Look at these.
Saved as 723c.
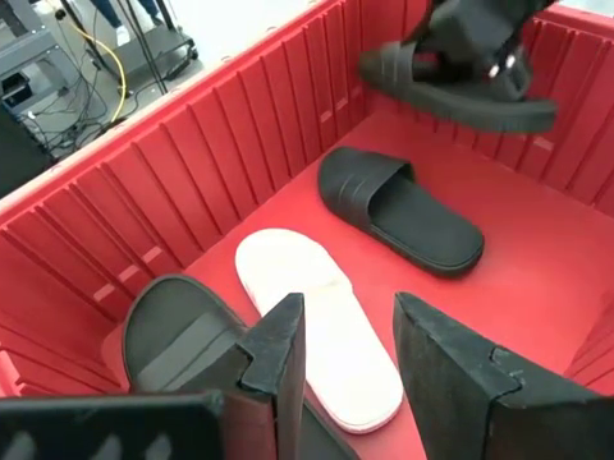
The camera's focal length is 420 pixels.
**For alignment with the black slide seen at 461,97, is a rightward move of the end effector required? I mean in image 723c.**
yep

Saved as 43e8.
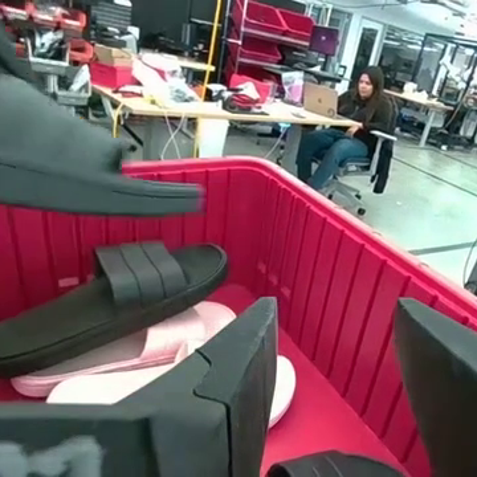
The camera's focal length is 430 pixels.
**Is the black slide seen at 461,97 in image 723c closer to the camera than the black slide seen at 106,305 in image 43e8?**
yep

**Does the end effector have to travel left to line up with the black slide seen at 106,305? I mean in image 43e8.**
yep

